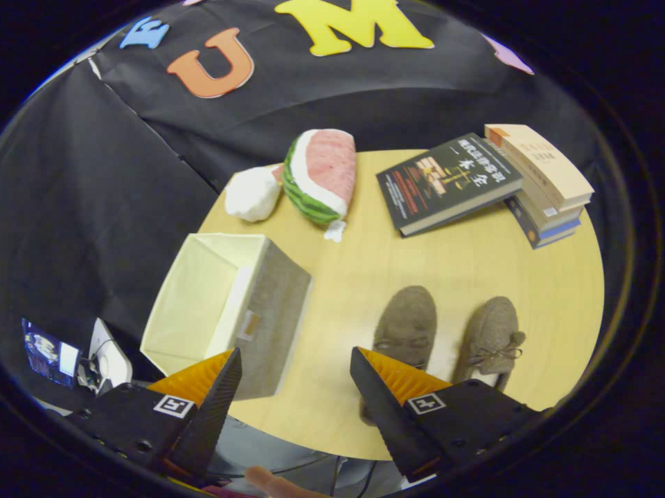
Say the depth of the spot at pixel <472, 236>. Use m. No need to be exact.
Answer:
0.36 meters.
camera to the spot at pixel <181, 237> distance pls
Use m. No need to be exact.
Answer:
0.91 meters.
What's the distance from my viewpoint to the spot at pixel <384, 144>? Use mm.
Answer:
628 millimeters.
